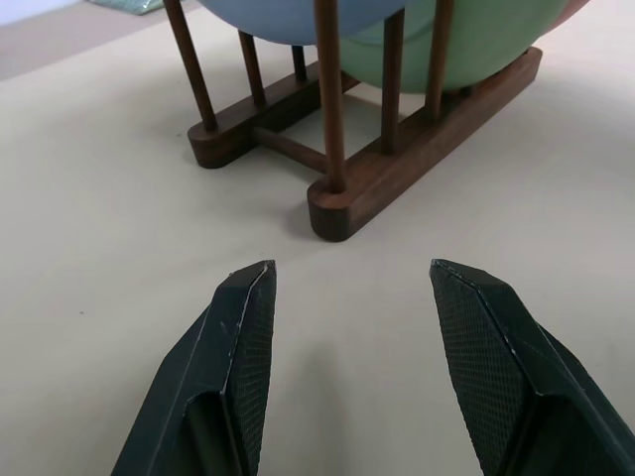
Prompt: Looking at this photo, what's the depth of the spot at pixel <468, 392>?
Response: 0.080 m

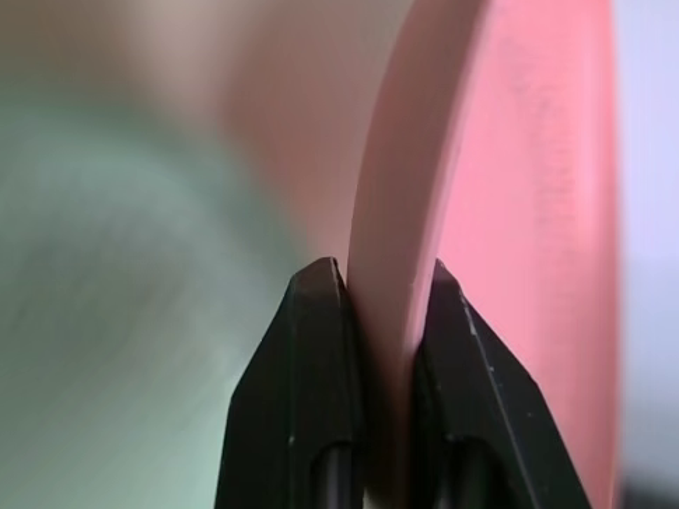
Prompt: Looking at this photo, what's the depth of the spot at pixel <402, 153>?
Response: 0.070 m

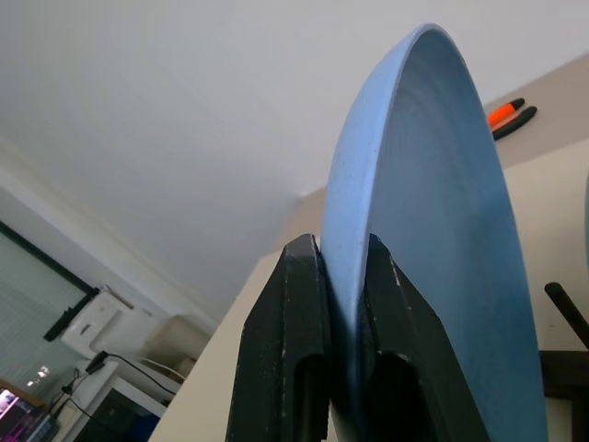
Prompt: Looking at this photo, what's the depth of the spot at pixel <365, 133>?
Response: 0.077 m

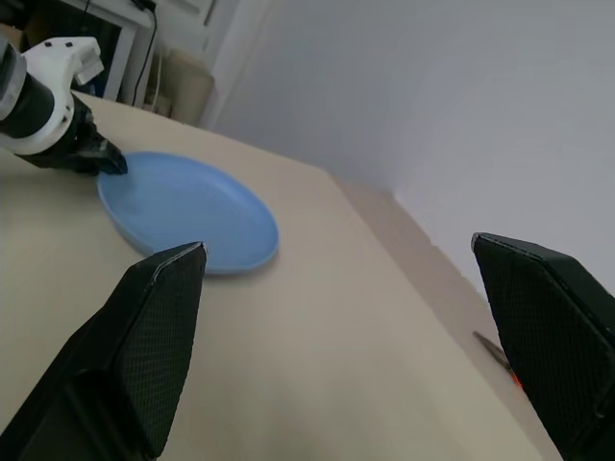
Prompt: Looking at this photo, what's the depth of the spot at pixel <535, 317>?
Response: 0.073 m

